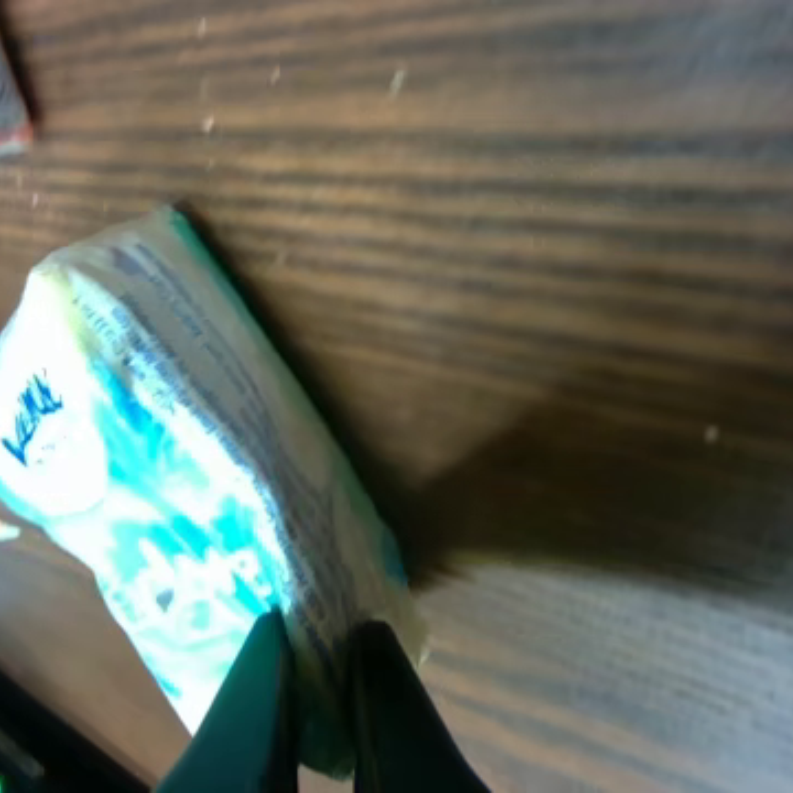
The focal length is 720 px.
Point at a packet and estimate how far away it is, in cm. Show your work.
Location: (157, 448)
Opposite edges: (33, 272), (339, 722)
Size in pixels = √((339 − 33)² + (722 − 272)²) = 544 px
Actual size ≈ 6.5 cm
Distance = focal length × actual size ÷ size in pixels = 720 × 6.5 ÷ 544 = 8.6 cm
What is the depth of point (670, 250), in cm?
6.3
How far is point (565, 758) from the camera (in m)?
0.111
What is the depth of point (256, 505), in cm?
8.6
